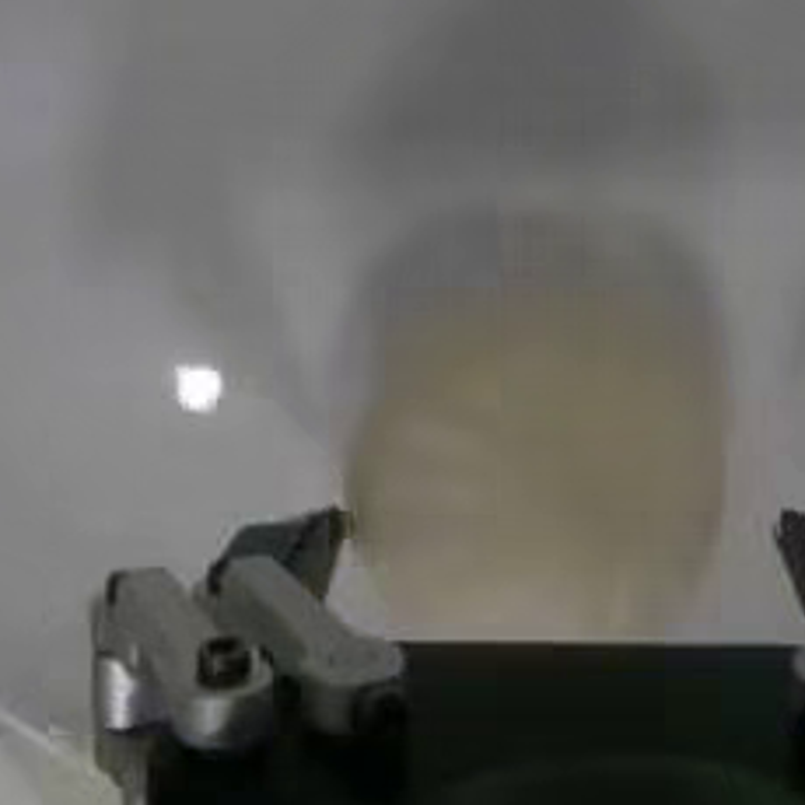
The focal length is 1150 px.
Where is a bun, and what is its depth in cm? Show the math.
Location: (540, 428)
Edges: (351, 460), (722, 460)
Apparent size = 722 - 351 = 371 px
Physical size ~ 8.5 cm
Depth = focal length * physical size / apparent size = 1150 * 8.5 / 371 = 26.3 cm
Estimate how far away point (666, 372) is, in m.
0.262
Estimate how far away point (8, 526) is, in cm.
24.7
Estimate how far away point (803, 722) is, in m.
0.148
